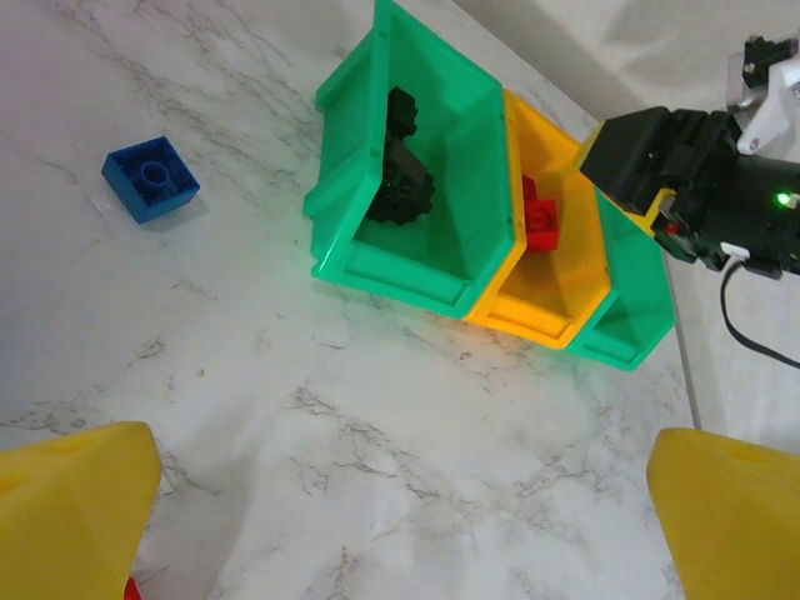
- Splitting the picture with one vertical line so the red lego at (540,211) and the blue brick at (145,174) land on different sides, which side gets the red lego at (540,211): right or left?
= right
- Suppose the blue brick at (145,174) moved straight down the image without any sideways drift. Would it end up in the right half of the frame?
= no
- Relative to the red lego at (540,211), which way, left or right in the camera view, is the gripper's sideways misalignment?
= left
